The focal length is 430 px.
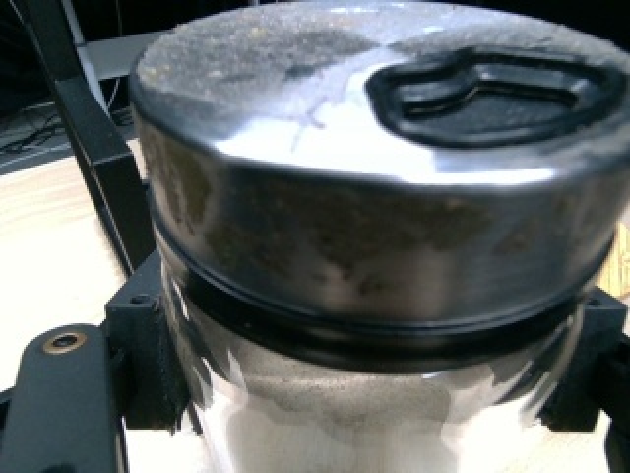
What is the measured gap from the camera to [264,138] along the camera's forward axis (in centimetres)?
4.2

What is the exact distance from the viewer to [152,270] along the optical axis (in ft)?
0.279

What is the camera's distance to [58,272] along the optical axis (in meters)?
0.279

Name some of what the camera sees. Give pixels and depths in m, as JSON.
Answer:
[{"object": "jar", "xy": [382, 198], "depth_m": 0.039}]

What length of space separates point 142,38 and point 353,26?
1888 mm

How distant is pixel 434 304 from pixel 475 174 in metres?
0.015

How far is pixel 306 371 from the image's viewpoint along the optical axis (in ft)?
0.174

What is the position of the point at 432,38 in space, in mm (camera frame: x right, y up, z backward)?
(17, 29, -62)

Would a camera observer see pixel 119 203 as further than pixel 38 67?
No

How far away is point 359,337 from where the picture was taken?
0.161 feet

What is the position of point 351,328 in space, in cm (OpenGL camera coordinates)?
(0.4, -1.0, -4.8)

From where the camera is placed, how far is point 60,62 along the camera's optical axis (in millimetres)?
150

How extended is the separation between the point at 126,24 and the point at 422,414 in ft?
6.808

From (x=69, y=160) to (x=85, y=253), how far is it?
6.22 inches

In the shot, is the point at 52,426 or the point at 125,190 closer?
the point at 52,426

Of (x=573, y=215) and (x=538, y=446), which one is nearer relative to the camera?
(x=573, y=215)

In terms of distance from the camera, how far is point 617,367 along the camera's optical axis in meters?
0.071

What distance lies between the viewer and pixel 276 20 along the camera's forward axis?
6.7 cm
